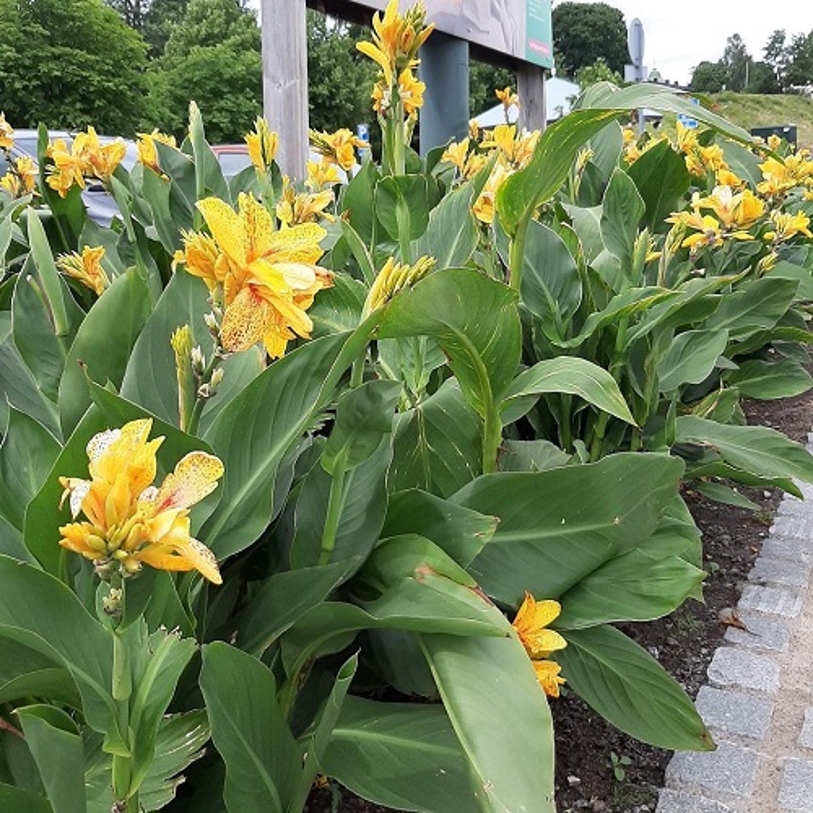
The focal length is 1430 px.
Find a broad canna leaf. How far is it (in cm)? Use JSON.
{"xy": [566, 521], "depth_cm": 189.8}
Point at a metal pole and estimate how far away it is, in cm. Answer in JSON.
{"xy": [444, 90], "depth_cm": 488.0}
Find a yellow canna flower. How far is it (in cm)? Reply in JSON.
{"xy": [139, 504], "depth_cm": 131.9}
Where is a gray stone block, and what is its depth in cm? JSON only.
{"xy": [714, 769], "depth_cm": 226.0}
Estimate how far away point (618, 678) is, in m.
2.039
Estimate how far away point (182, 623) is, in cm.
161.7
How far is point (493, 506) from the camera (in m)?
1.902
